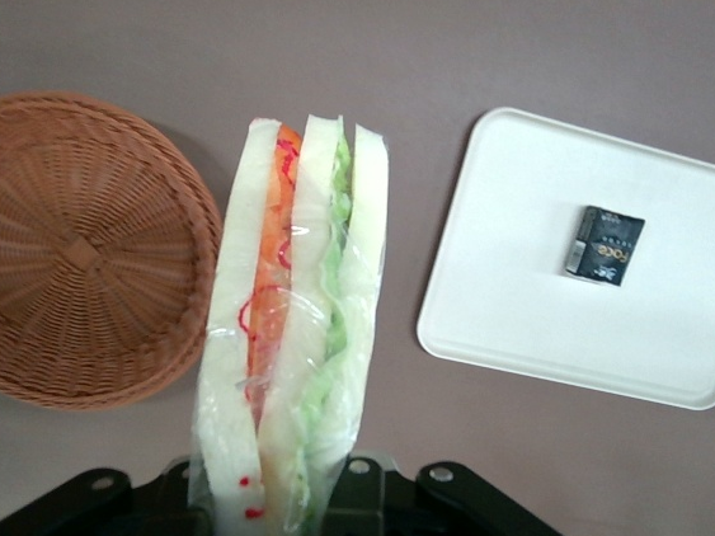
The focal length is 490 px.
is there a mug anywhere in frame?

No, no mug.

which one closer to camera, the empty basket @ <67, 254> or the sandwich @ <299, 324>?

the sandwich

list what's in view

A round wicker basket, a wrapped sandwich held by a black gripper, and a white tray with a small dark box on it.

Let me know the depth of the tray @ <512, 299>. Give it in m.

0.533 metres

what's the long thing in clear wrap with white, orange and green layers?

A sandwich

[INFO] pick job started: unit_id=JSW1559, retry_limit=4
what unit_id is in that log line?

JSW1559

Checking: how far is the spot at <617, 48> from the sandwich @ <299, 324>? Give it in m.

0.508 metres

